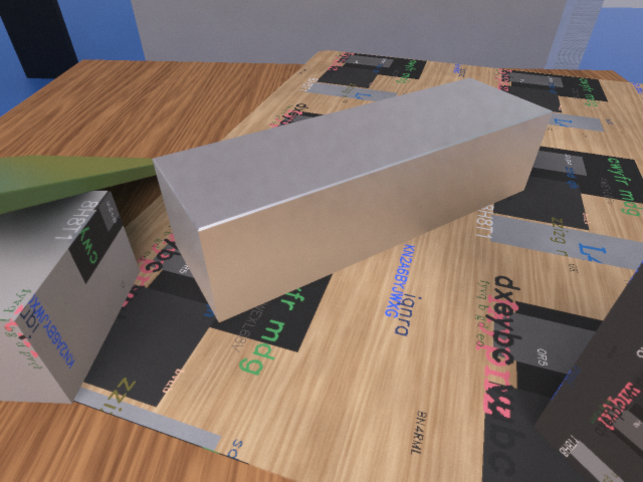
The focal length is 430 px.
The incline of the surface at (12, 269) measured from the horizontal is 0°.
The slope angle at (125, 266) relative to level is 90°.
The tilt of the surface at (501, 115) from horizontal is 0°.
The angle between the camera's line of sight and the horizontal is 40°.
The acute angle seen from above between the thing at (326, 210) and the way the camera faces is 58°.
